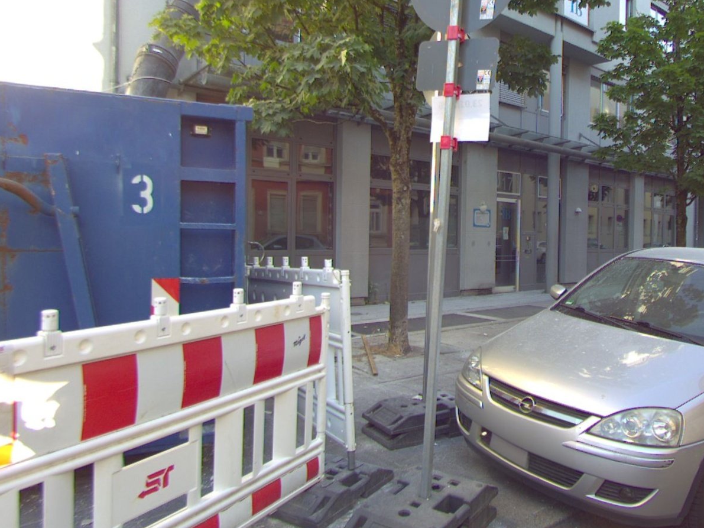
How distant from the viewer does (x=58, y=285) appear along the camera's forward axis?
128 inches

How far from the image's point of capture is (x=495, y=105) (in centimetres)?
263

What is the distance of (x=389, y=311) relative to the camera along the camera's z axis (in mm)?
10115

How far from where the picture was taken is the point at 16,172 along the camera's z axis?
312 centimetres

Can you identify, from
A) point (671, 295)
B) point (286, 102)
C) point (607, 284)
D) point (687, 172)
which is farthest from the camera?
point (687, 172)

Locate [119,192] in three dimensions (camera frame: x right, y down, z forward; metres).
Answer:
(-1.23, -0.38, 3.34)

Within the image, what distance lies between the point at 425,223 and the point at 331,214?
2.41 metres

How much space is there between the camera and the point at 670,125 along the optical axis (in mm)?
11224

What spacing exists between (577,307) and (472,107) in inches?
77.3

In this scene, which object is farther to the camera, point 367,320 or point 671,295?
point 367,320

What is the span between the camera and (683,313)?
359cm

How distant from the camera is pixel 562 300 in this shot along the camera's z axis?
422 centimetres

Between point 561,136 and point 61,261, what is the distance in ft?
40.8

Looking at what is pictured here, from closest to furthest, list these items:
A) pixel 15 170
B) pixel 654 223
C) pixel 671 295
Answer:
1. pixel 15 170
2. pixel 671 295
3. pixel 654 223

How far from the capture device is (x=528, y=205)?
17531mm

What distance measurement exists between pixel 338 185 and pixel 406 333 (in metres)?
3.97

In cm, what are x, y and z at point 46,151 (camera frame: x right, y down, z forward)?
(-148, -53, 306)

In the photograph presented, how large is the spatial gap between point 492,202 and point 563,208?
10.2 ft

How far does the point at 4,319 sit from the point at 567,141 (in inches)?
586

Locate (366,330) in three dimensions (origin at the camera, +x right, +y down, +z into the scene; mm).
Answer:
(232, 912, 8476)

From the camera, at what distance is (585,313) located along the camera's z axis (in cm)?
394

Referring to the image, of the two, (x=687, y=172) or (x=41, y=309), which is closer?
(x=41, y=309)

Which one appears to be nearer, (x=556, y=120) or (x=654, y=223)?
(x=556, y=120)
